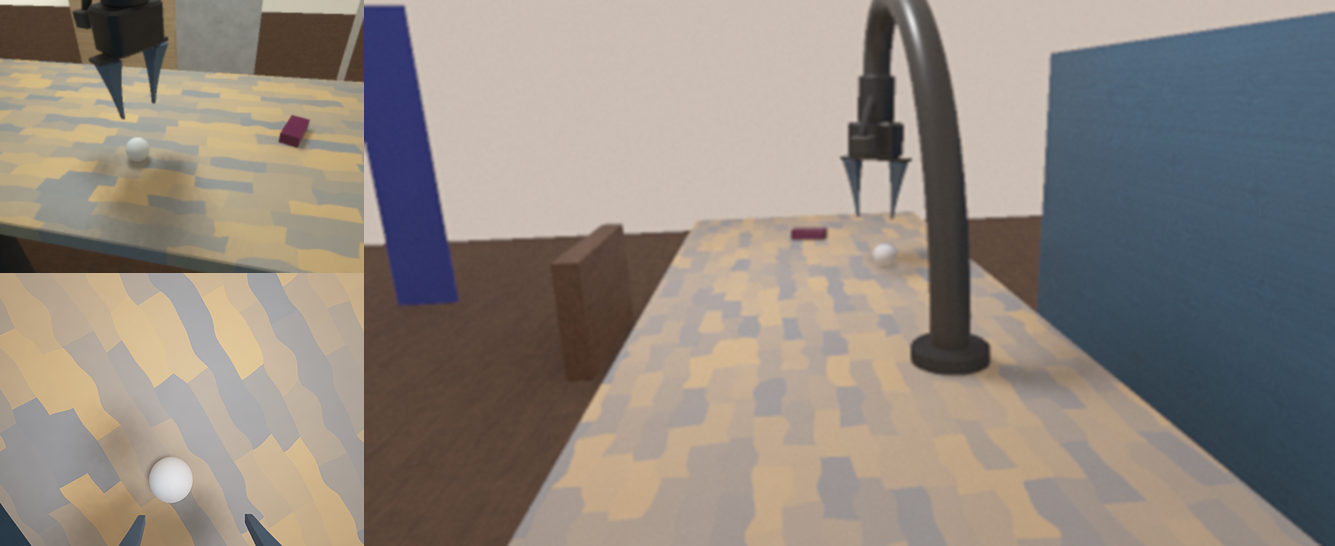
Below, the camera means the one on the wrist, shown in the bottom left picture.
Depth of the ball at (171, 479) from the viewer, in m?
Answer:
Close to 0.169 meters.
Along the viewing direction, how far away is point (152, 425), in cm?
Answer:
It's 20.4 centimeters away.
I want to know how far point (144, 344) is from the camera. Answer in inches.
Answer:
Around 7.8 inches.
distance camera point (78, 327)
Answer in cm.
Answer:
Somewhere near 19.4 centimeters.
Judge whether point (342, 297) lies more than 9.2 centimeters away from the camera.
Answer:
Yes
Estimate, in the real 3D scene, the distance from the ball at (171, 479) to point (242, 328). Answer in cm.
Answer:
Around 15.5 centimeters.
